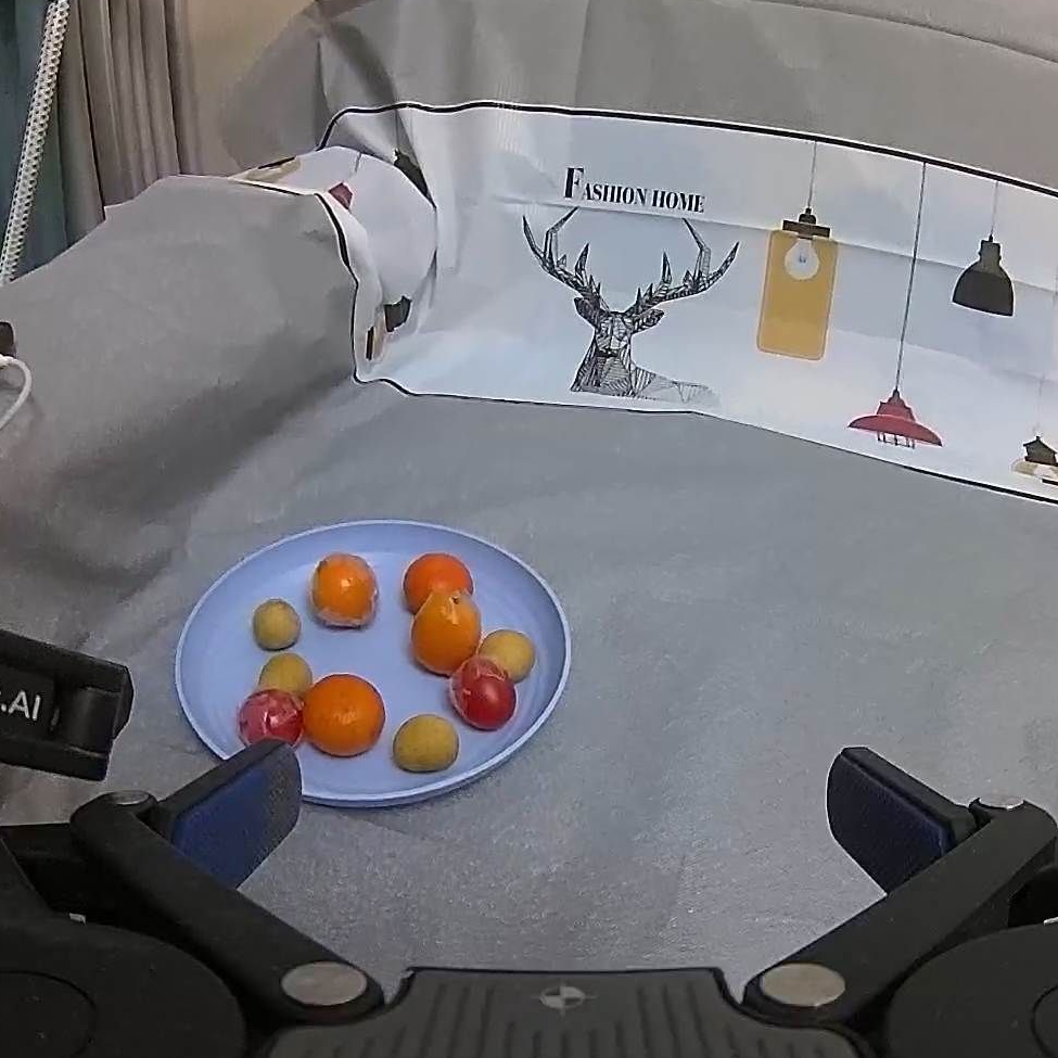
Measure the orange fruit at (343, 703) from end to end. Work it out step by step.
True span: about 3.7 cm
Edge pixels: (343, 674), (343, 755)
Span in pixels = 755 - 674 = 81 px
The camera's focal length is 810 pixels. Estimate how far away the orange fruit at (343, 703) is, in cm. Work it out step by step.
Depth = focal length * true span / span in pixels = 810 * 3.7 / 81 = 37.0 cm
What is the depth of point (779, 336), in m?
0.675
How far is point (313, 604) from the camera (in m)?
0.434
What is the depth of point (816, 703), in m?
0.401
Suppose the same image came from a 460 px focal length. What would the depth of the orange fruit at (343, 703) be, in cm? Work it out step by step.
Depth = focal length * true span / span in pixels = 460 * 3.7 / 81 = 21.0 cm
